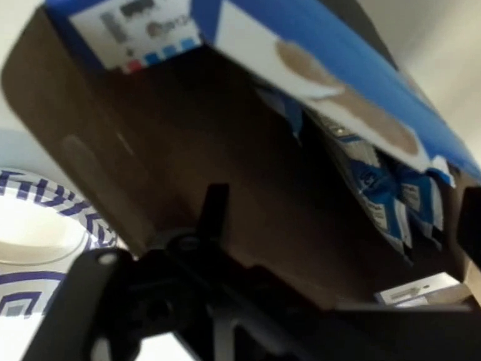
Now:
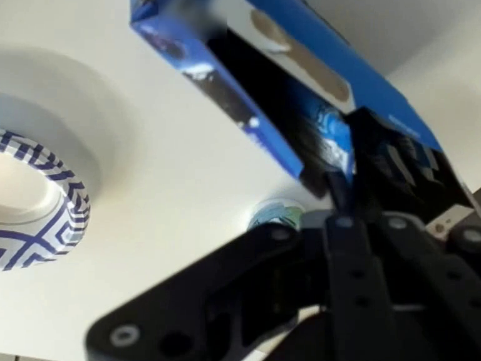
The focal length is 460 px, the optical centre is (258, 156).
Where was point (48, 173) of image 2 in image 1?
[59, 209]
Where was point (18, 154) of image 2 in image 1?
[20, 194]
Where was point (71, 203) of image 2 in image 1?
[93, 236]
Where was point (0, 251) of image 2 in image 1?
[36, 295]
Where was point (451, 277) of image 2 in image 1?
on the gripper
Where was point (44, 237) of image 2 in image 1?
hidden
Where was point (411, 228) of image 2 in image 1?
on the gripper
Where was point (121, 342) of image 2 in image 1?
on the gripper
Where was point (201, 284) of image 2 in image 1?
on the gripper
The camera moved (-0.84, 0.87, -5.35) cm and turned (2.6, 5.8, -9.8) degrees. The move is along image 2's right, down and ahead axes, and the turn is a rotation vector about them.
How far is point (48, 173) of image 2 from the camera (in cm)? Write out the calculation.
Match in image 1: (59, 209)
Lens distortion: small
Without the rotation = (59, 209) rotated by (-2.6, -5.8, 9.8) degrees = (-8, 193)
Parallax in x = -8 - 48 = -56 px
Pixels from centre = -8 - 258 = -266 px
Depth = (focal length × move right - pixels from centre × move ahead) / parallax = (460 × (-0.84) - (-266) × (-5.35)) / (-56) = (-386.4 - 1423.1) / (-56) = -1809.5 / (-56) = 32.3 cm
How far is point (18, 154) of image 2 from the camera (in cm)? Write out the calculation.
Match in image 1: (20, 194)
Lens distortion: small
Without the rotation = (20, 194) rotated by (-2.6, -5.8, 9.8) degrees = (-48, 170)
Parallax in x = -48 - 18 = -66 px
Pixels from centre = -48 - 258 = -306 px
Depth = (focal length × move right - pixels from centre × move ahead) / parallax = (460 × (-0.84) - (-306) × (-5.35)) / (-66) = (-386.4 - 1637.1) / (-66) = -2023.5 / (-66) = 30.7 cm
